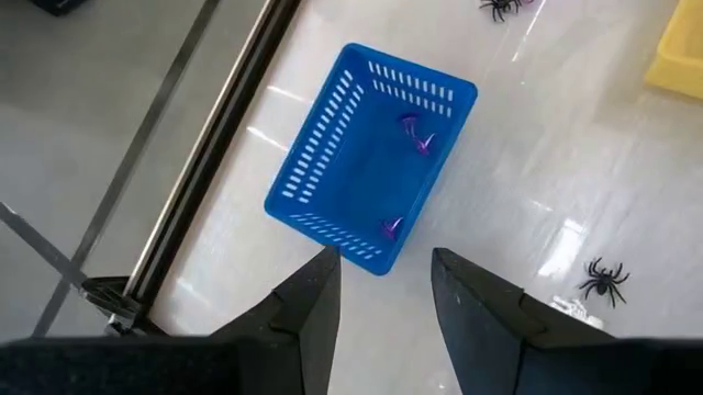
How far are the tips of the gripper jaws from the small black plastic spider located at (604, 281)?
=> Looks like 9.1 inches.
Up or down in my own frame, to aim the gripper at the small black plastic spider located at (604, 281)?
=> Go down.
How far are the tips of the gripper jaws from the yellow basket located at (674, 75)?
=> Looks like 10.4 inches.
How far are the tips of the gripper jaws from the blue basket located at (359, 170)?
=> Looks like 8.7 inches.
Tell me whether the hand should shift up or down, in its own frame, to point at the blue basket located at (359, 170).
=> Go down.
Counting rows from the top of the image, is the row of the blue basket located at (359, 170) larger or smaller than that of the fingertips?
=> The row number is smaller for the blue basket located at (359, 170).
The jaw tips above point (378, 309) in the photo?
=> Yes.
